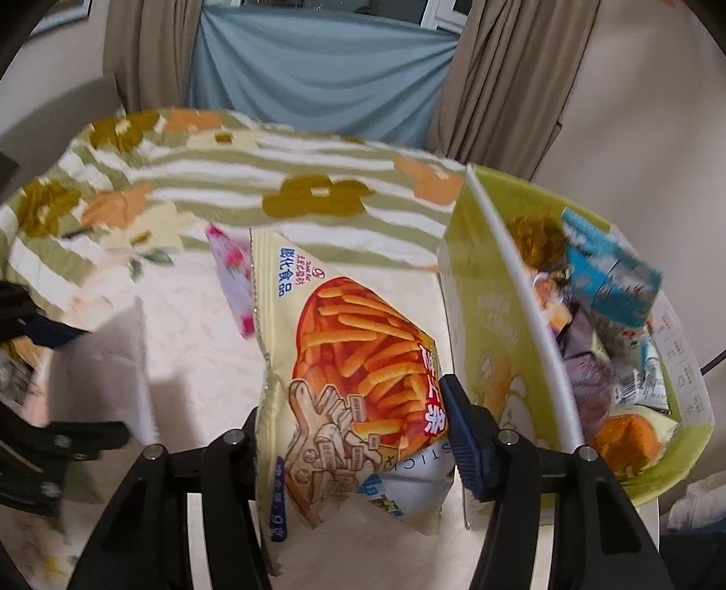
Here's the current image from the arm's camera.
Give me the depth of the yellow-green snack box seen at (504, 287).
The depth is 0.165 metres.
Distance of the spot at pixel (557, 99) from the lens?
It's roughly 0.853 metres from the lens.
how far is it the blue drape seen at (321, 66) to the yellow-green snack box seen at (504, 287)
Around 1.371 metres.
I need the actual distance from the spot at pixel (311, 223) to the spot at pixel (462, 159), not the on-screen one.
They're about 0.968 metres apart.
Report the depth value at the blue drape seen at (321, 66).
1.009 metres or so.
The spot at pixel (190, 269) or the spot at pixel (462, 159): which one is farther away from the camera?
I think the spot at pixel (462, 159).
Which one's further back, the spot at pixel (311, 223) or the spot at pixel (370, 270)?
The spot at pixel (311, 223) is further away.
